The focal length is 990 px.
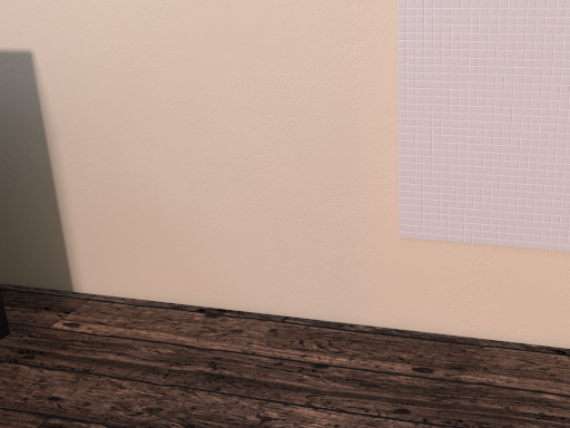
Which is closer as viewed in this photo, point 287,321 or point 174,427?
point 174,427

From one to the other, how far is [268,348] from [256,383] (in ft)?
0.64

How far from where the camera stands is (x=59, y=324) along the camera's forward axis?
2723 millimetres

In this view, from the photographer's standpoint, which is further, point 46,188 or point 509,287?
point 46,188

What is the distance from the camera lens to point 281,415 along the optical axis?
2.18 meters

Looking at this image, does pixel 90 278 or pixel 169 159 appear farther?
pixel 90 278

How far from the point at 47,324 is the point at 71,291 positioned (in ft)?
0.79

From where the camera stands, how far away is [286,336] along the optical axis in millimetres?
2576

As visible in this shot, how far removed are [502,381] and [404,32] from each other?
0.84 m

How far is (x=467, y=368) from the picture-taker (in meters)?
2.35

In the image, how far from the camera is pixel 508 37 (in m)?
2.21

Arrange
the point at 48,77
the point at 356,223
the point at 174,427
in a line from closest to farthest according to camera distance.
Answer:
1. the point at 174,427
2. the point at 356,223
3. the point at 48,77

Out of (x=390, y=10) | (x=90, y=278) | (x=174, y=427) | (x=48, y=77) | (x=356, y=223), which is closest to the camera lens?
(x=174, y=427)

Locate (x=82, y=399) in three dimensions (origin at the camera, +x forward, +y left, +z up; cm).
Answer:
(230, 47, -43)

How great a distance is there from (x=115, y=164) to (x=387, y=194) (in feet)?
2.53

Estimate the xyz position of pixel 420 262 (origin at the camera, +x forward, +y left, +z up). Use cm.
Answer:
(249, -34, -12)

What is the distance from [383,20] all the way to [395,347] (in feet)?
2.62

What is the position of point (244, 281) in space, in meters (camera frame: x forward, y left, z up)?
(2.71, 0.11, -0.19)

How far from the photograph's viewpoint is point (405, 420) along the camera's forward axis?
2.12m

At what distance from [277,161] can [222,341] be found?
489 mm

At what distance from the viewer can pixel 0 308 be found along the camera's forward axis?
2635mm

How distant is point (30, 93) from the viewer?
275 cm

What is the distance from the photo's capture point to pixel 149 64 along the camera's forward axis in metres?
2.58
